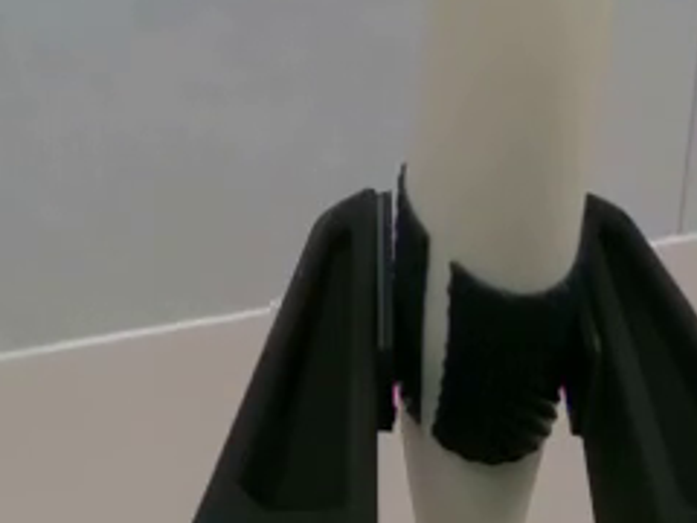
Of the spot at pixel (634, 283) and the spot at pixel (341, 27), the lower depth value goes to the spot at pixel (634, 283).
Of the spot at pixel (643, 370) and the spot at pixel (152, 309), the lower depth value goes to the spot at pixel (643, 370).
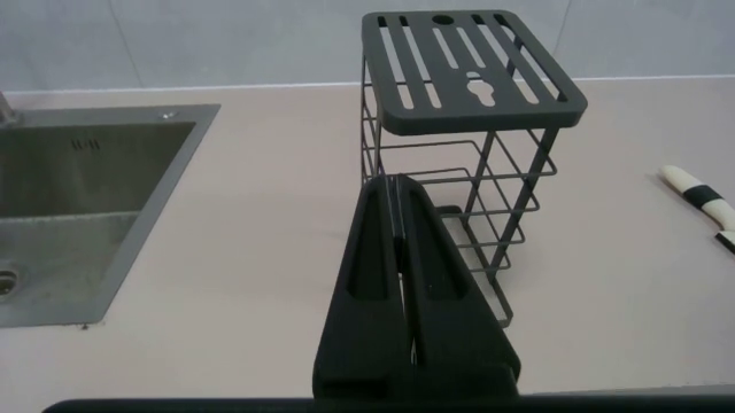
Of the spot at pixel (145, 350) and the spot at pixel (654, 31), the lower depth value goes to the spot at pixel (145, 350).
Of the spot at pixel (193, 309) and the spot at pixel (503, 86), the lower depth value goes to the spot at pixel (503, 86).
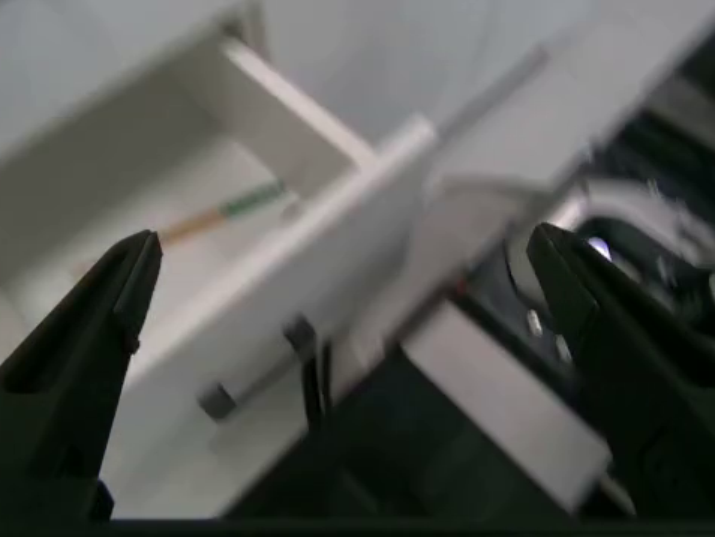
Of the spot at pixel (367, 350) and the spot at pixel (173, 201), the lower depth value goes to the spot at pixel (173, 201).
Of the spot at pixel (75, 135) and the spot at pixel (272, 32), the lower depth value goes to the spot at pixel (272, 32).
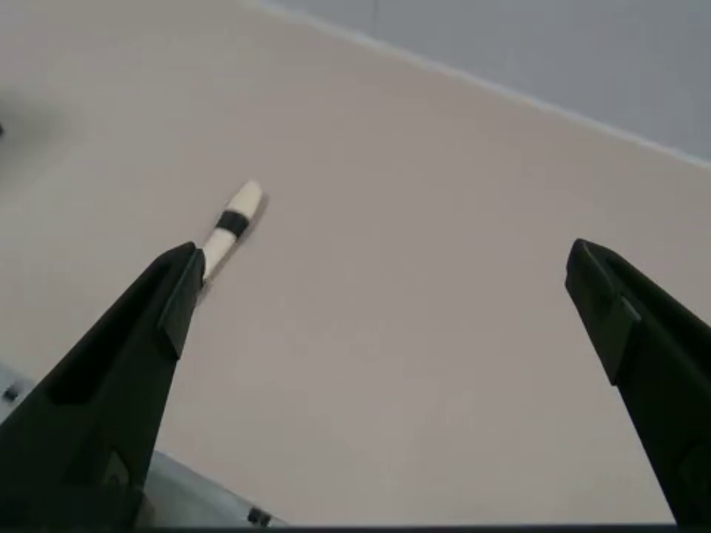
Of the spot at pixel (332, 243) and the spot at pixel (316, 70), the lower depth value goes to the spot at pixel (332, 243).
